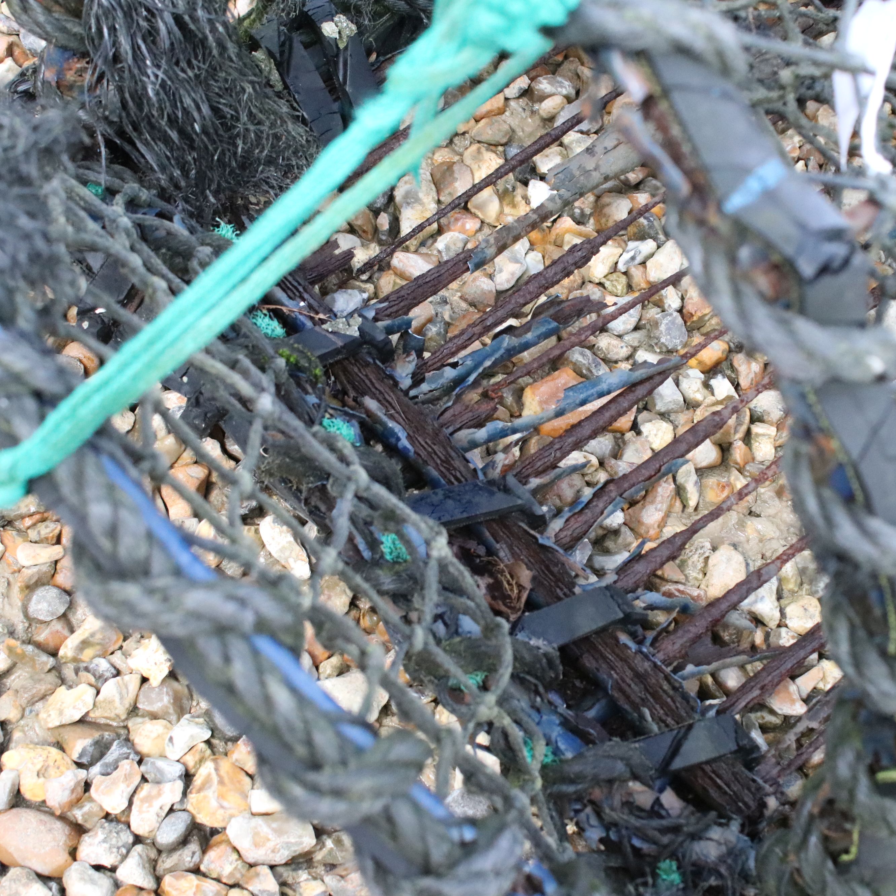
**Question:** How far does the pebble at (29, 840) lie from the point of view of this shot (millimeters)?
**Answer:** Looks like 688 millimeters.

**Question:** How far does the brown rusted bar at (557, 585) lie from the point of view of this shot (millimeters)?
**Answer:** Looks like 721 millimeters.

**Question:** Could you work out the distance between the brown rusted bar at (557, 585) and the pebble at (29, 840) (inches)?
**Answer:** Roughly 11.1 inches in a straight line.

